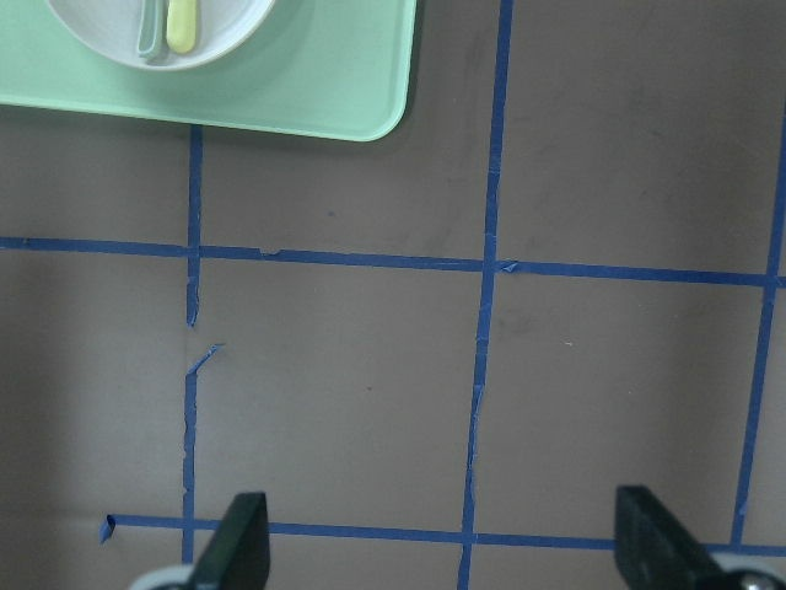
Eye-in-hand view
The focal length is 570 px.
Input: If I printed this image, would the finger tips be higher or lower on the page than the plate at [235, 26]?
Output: lower
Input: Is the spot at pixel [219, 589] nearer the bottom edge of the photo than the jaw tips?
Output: yes
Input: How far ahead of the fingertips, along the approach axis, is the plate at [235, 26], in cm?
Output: around 31.2 cm
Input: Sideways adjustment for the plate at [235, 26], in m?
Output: left by 0.141 m
